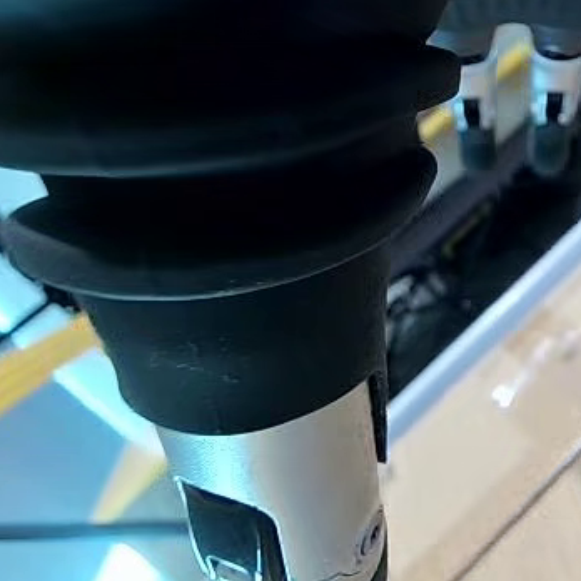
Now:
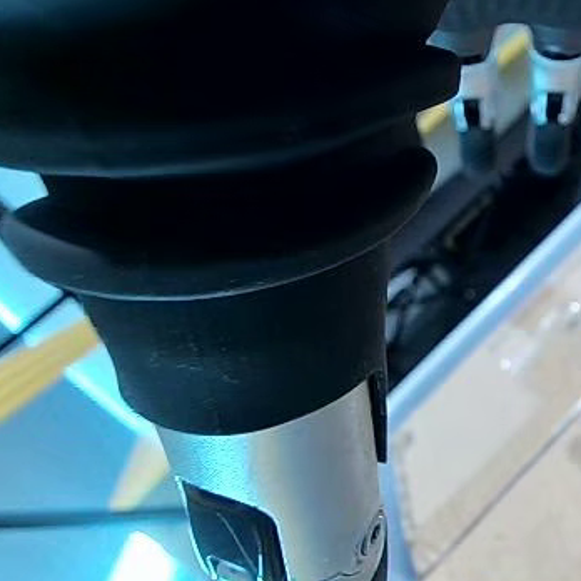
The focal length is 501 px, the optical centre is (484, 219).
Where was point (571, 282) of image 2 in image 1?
[569, 306]
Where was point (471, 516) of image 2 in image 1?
[453, 572]
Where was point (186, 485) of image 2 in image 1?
on the gripper
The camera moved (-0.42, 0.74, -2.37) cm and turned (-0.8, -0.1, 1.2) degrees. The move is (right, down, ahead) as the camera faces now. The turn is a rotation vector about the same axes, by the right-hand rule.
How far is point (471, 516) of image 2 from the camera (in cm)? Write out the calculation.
In image 1: (453, 572)
Lens distortion: small
Corrected for the turn = (453, 572) rotated by (0.8, 0.1, -1.2) degrees = (461, 562)
Shift in y = 562 - 516 = 46 px
Pixels from centre = 562 - 219 = 343 px
Depth = (focal length * move down - pixels from centre * move ahead) / shift = (501 * 0.74 - 343 * (-2.37)) / 46 = (370.74 - (-812.91)) / 46 = 1183.65 / 46 = 25.7 cm
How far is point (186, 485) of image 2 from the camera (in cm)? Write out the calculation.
In image 1: it moves with the camera, so can't triangulate
Depth by eye: about 7.3 cm
